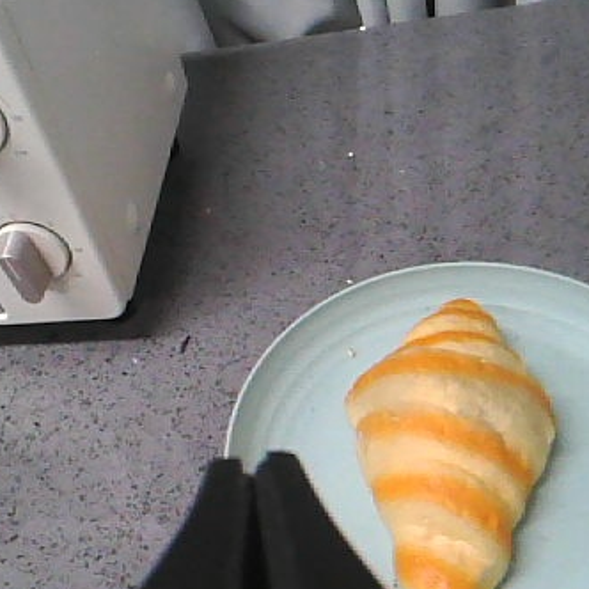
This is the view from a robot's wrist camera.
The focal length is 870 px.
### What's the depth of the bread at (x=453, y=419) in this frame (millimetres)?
337 millimetres

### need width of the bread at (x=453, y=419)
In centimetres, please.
7.4 centimetres

